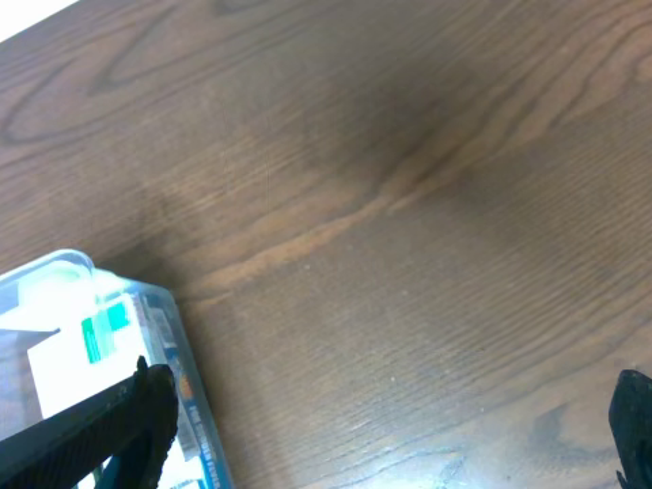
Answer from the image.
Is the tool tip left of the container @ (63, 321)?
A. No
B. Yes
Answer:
A
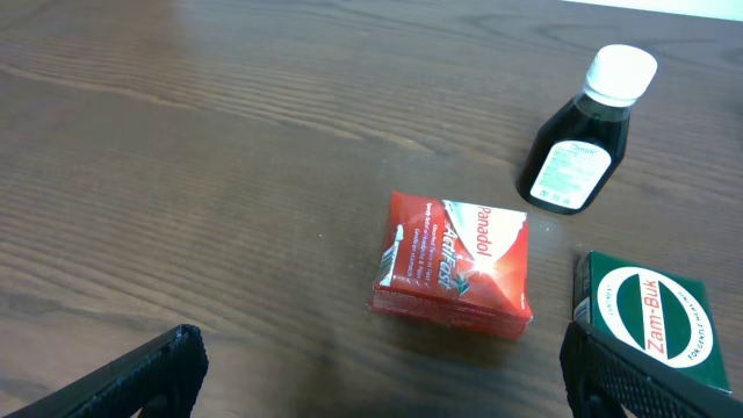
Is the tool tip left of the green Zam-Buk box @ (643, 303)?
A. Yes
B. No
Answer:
A
